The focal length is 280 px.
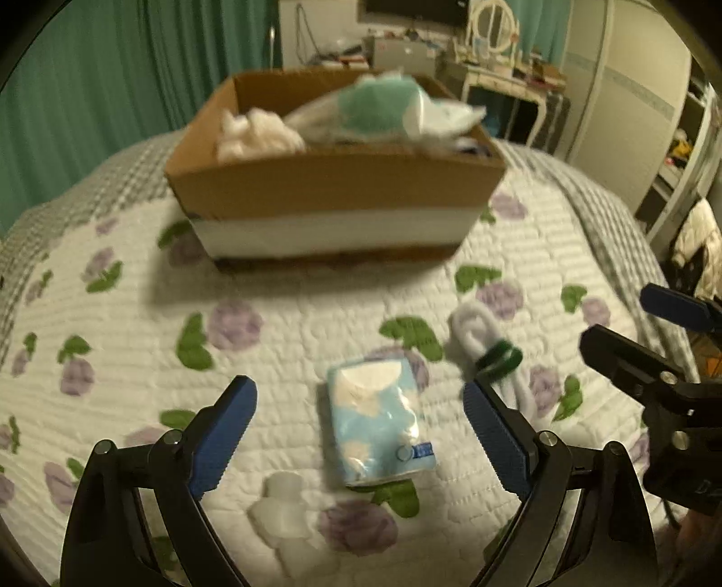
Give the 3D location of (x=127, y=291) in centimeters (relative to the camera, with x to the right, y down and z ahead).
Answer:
(-20.8, -1.1, 18.7)

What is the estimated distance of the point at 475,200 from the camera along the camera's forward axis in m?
0.177

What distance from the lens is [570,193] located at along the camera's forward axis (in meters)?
0.277

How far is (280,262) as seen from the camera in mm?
208

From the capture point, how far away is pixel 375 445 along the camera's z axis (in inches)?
5.49

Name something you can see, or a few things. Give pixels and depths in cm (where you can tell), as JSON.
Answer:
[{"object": "box", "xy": [334, 199], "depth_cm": 16.0}, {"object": "bed", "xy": [136, 361], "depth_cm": 16.1}, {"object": "bundled cord", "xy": [488, 357]}, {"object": "packet", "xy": [379, 420], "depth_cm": 14.8}]

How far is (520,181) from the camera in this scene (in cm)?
29.0

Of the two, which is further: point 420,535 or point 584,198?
point 584,198

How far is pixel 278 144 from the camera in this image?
162mm

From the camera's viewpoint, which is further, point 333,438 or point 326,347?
point 326,347

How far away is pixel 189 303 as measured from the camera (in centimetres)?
19.4

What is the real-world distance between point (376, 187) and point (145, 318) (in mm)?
205

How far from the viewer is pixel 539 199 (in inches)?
10.84

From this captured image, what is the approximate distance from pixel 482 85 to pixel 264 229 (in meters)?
1.927

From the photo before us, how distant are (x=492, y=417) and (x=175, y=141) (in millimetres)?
514

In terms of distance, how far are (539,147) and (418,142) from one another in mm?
2434

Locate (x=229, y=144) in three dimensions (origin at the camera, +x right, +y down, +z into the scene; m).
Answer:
(-0.092, -0.114, 0.159)

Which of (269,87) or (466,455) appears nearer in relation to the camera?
(466,455)
